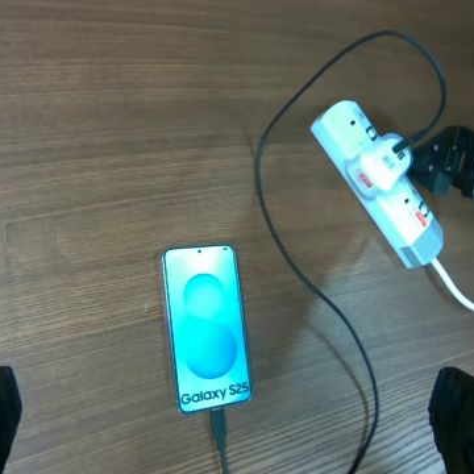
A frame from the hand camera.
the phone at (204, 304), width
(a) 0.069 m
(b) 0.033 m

a

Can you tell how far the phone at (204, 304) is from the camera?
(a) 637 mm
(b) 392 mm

b

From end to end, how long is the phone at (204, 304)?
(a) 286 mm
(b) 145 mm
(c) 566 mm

b

